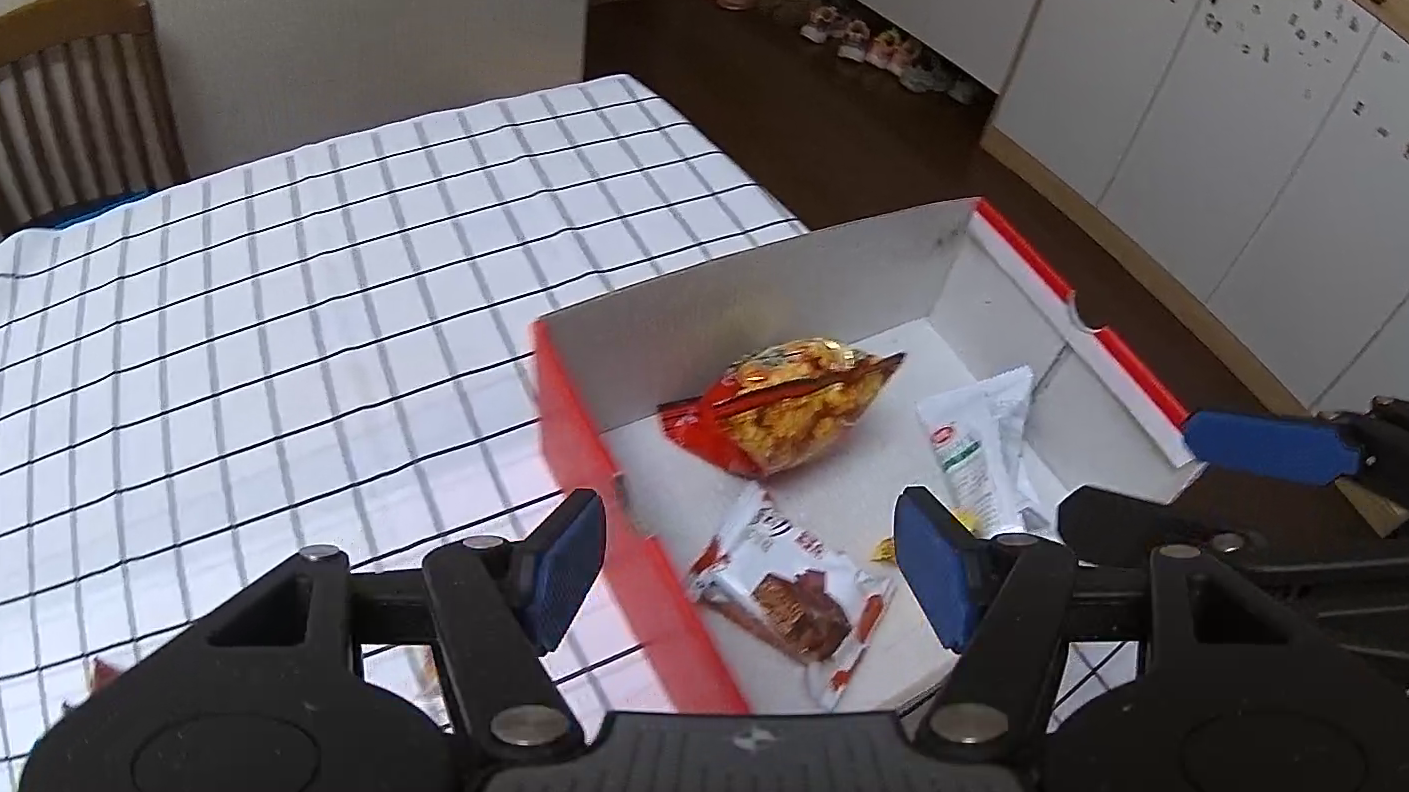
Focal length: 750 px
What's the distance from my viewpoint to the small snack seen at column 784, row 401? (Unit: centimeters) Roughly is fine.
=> Approx. 34 centimeters
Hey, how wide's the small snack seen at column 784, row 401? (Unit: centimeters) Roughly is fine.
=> Approx. 6 centimeters
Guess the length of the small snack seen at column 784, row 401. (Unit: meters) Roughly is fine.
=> Approx. 0.10 meters
